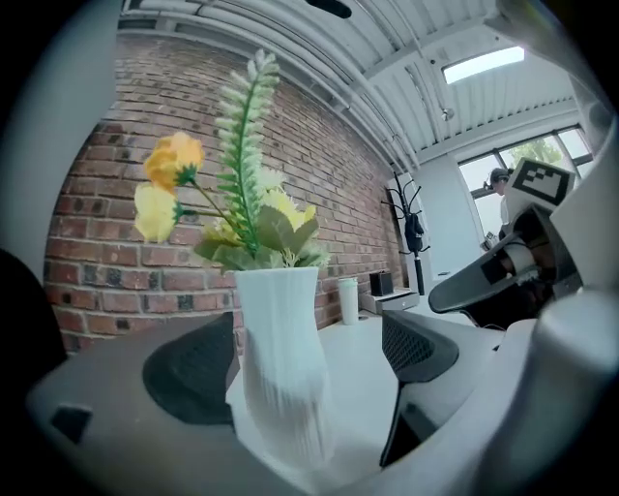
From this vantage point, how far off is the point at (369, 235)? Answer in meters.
It's about 1.037 meters away.
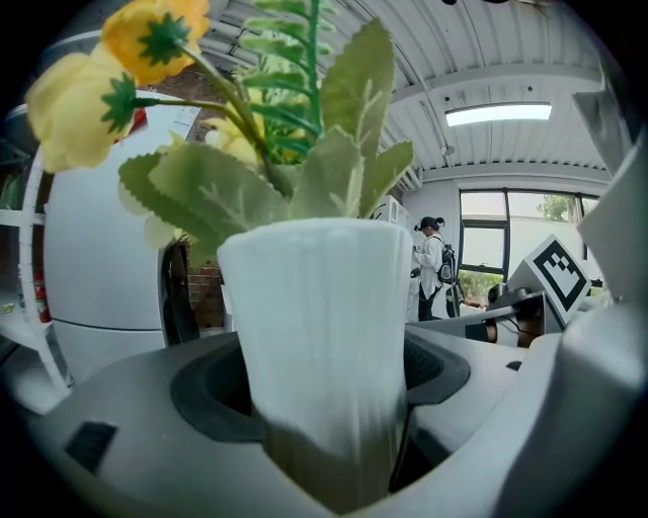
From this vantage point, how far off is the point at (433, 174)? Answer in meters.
It's about 2.457 meters away.
